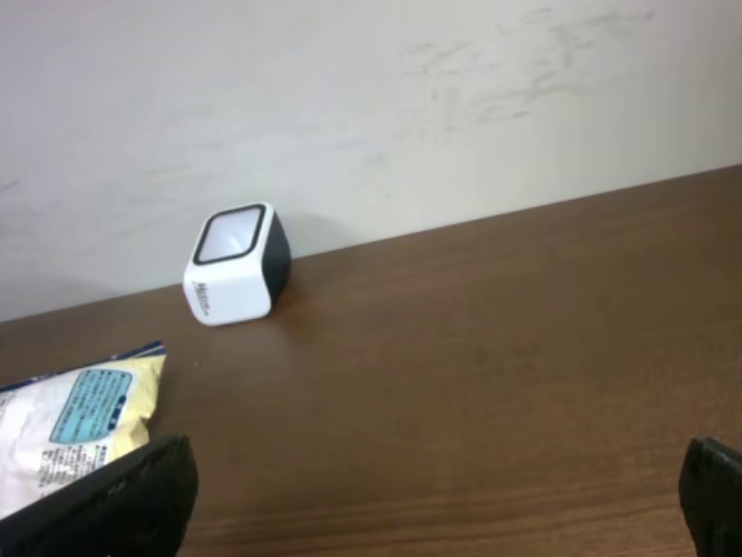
[request] Compared with the jaws, is the snack bag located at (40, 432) on the left or the right?
[reply] left
[request] Tool tip moves 9cm along its heading. Still short of the snack bag afterwards?
[reply] yes
